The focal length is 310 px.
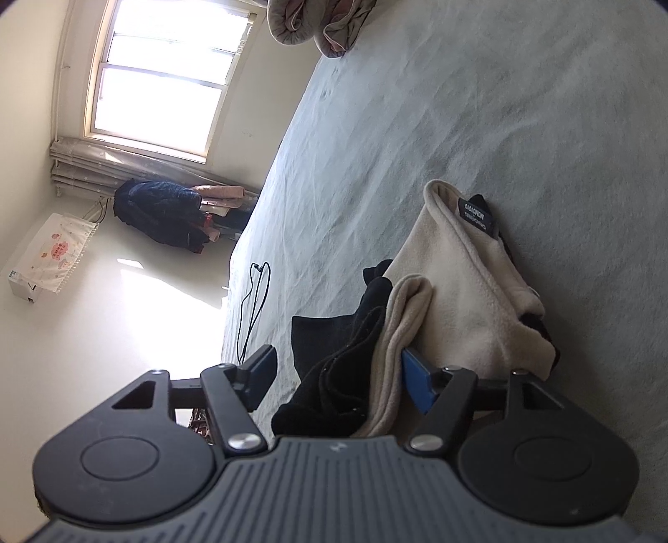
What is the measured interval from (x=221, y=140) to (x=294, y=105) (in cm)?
68.0

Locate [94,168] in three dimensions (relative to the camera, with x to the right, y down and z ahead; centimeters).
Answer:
(-219.7, -99.3, 206.0)

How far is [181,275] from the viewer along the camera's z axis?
7.798ft

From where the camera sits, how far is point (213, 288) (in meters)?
2.45

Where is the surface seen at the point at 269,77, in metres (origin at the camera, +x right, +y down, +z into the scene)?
(-0.503, -1.508, 1.959)

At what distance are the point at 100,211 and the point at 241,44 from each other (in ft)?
6.33

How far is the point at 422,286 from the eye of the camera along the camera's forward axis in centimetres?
16.1

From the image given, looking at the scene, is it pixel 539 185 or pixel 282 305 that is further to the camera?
pixel 282 305

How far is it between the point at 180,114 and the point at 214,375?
2808mm

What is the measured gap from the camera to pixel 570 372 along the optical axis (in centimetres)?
11.6

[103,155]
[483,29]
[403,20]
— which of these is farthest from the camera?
[103,155]

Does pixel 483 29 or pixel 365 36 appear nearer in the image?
pixel 483 29

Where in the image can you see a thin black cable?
(254, 309)

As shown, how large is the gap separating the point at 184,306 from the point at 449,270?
2.41 meters

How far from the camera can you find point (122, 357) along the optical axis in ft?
5.56

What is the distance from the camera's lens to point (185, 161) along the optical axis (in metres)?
2.35

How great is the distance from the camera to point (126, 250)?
2.23 meters

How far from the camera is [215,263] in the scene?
2622mm
